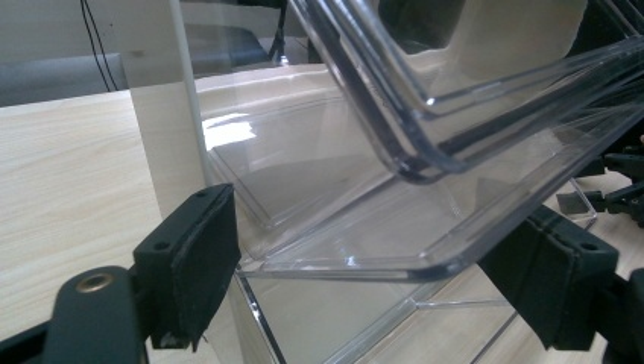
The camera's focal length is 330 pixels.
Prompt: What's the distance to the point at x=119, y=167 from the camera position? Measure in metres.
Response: roughly 0.307 metres

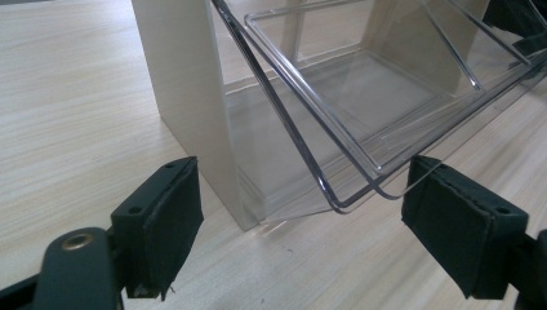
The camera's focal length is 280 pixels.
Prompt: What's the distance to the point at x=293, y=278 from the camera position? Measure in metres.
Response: roughly 0.150 metres

